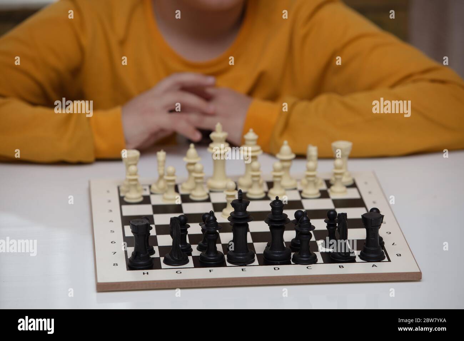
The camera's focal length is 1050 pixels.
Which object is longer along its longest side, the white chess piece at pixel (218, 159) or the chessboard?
The chessboard.
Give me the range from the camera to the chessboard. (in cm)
Approximately 105.6 cm.
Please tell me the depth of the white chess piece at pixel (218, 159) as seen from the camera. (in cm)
Approximately 118.9 cm.
